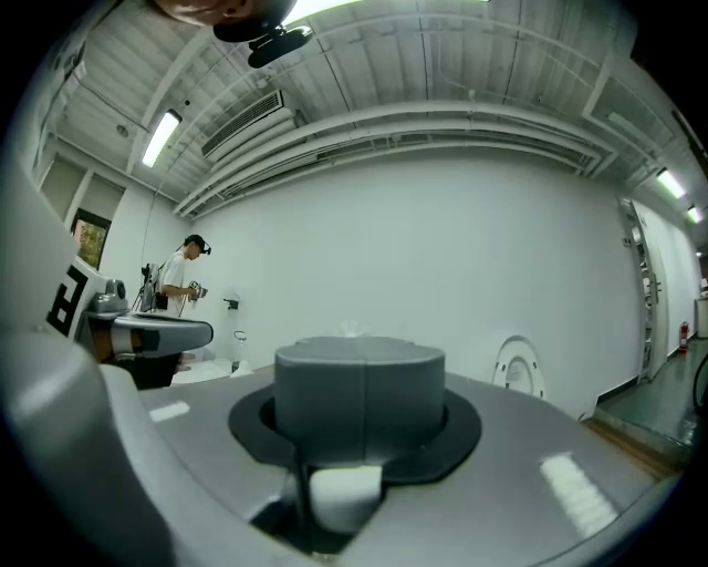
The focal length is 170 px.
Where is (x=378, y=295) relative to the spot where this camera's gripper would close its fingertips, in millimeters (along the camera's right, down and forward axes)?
(155, 54, 1030)

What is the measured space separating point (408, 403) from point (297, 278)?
1420 millimetres

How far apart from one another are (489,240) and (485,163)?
0.77 meters

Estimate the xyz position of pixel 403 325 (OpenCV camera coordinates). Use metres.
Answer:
(0.299, 0.297, 1.048)

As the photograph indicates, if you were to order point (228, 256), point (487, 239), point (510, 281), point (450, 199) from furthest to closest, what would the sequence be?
point (228, 256) → point (450, 199) → point (487, 239) → point (510, 281)

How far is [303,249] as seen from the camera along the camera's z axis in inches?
55.41

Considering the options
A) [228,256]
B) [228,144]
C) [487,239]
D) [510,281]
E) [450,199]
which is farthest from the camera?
[228,256]

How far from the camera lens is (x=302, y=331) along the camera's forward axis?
4.124ft

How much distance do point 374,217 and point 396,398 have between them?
52.22 inches

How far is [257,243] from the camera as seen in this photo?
5.360 feet

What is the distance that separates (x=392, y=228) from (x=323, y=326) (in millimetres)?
894

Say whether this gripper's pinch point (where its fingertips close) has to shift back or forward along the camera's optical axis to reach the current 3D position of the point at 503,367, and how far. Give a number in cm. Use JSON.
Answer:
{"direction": "forward", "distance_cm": 59.0}

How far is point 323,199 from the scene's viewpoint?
57.46 inches

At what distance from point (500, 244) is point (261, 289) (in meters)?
2.03

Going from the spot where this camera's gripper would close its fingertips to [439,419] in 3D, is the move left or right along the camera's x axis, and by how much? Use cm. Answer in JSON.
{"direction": "right", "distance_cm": 4.4}

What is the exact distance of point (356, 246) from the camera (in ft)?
4.13

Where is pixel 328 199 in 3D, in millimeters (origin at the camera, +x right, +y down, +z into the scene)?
(-272, -736, 1442)

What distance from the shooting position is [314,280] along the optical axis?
51.64 inches

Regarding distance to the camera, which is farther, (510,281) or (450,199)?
(450,199)

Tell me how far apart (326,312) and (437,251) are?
907mm

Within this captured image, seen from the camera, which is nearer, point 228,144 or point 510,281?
point 510,281

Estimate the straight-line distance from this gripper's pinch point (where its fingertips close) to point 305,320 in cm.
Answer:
125.7

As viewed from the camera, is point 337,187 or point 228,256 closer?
point 337,187

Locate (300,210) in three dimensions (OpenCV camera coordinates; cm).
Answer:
(-55.9, -67.2, 151.9)

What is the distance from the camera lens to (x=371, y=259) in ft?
3.95

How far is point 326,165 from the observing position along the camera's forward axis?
56.63 inches

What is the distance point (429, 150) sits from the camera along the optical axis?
1.24m
